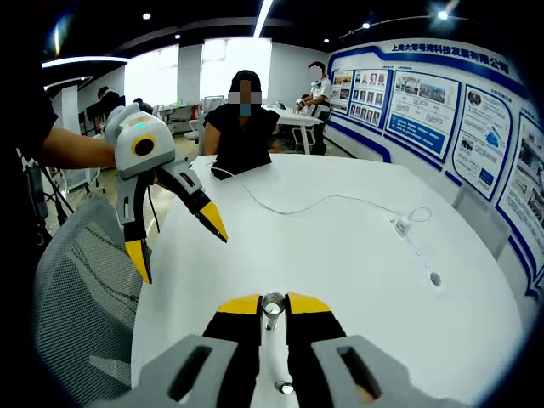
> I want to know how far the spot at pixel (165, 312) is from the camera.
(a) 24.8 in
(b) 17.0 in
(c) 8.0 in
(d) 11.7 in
c
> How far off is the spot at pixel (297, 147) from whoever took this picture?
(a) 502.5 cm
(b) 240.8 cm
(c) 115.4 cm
b
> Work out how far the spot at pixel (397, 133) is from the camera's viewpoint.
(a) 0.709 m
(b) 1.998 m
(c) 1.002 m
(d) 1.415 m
b
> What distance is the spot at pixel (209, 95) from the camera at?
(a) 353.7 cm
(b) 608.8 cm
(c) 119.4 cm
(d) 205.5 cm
a
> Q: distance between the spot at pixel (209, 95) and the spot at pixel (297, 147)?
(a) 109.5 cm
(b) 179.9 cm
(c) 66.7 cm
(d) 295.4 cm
d
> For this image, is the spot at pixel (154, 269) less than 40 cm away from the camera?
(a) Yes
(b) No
a
